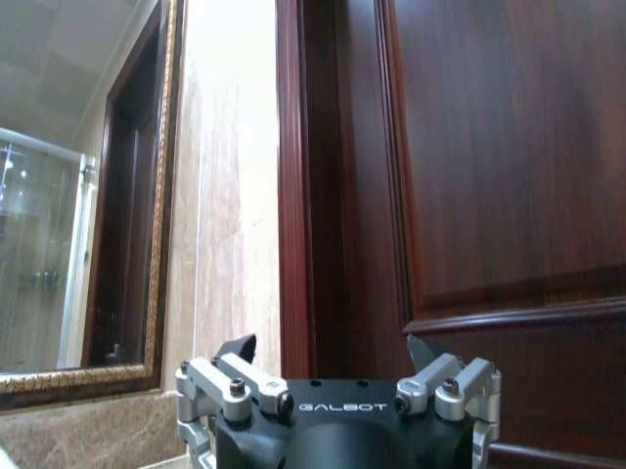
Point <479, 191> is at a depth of 49.9 centimeters.
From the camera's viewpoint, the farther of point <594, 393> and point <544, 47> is point <544, 47>.
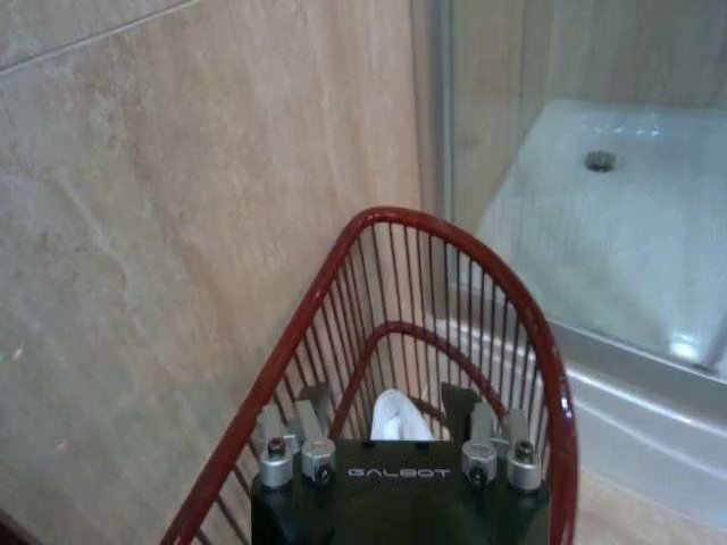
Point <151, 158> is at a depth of 23.3 centimeters.
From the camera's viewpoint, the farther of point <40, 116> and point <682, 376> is point <682, 376>.
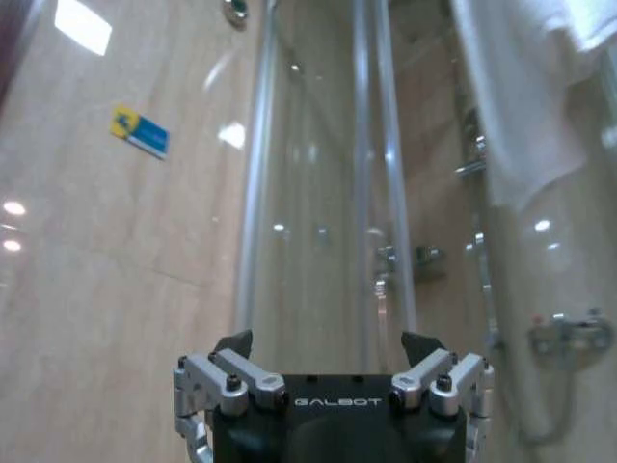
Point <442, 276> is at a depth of 127.5 centimeters.
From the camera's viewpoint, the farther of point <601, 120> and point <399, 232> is point <601, 120>.
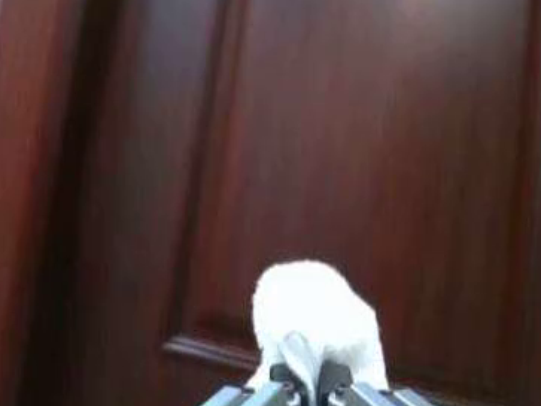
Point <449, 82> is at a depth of 60.7 centimeters.
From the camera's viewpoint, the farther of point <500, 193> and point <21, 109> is point <500, 193>.
